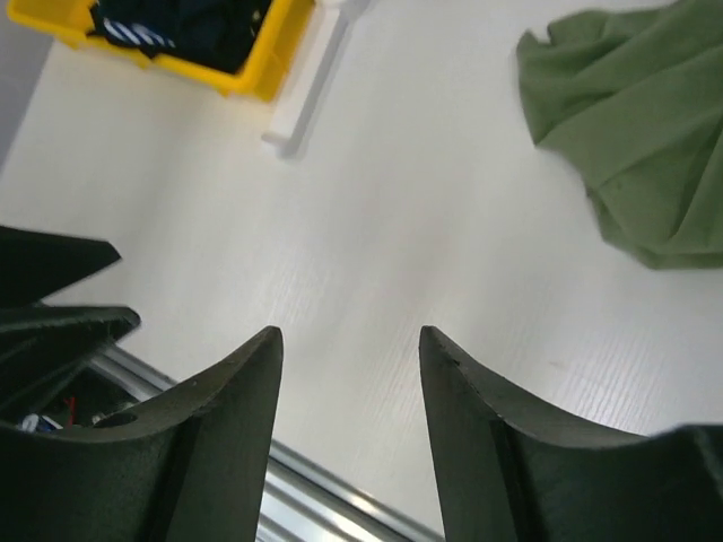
- What depth does the camera see the point at (404, 261) at?
A. 41.0 centimetres
B. 8.6 centimetres
C. 3.9 centimetres
D. 18.8 centimetres
- A.
- How much distance separates the camera from the point at (51, 203)?
A. 55.6 centimetres
B. 116.6 centimetres
- A.
- Answer this for the image: the point at (17, 97) closer to the camera than the point at (463, 122)?
A. No
B. Yes
- A.
- which of the point at (697, 242) and the point at (356, 145) does the camera see from farther away
A. the point at (356, 145)
B. the point at (697, 242)
- A.
- How far off is the point at (487, 456) from whoever took this picture?
A. 16.4 centimetres
B. 7.4 centimetres
C. 11.1 centimetres
D. 5.0 centimetres
- B.
- what is distance between the point at (404, 261) and the point at (51, 203)
A. 69.0 centimetres
B. 46.4 centimetres
- B.
